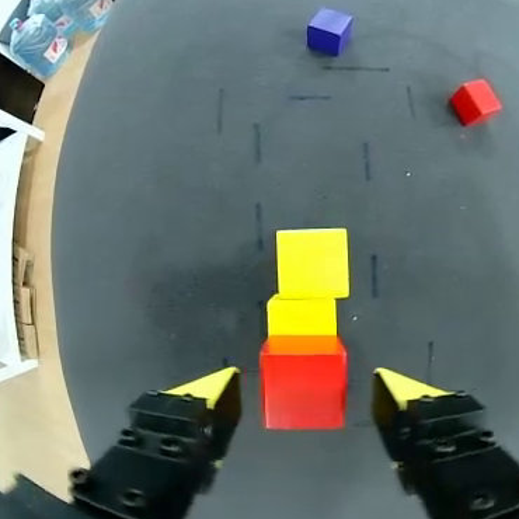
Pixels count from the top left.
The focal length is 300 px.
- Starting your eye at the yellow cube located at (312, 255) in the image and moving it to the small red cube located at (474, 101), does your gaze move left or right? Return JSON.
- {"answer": "right"}
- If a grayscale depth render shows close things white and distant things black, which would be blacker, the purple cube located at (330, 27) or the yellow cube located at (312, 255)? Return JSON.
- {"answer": "the purple cube"}
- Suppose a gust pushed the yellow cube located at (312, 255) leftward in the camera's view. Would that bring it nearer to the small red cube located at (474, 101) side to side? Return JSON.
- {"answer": "no"}
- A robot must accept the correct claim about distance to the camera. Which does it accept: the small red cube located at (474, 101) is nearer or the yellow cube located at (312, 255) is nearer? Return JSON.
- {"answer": "the yellow cube is nearer"}
